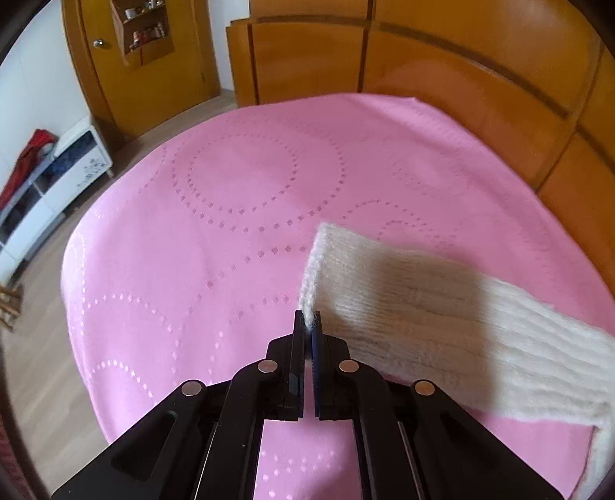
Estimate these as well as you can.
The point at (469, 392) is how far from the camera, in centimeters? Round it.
Roughly 12 cm.
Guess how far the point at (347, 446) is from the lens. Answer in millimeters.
Roughly 102 mm.
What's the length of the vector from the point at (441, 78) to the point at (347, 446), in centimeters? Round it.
Roughly 53 cm.
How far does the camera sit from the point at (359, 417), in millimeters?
Roughly 55 mm.
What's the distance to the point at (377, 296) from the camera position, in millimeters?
Roughly 146 mm.
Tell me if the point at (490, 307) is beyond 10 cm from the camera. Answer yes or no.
Yes.
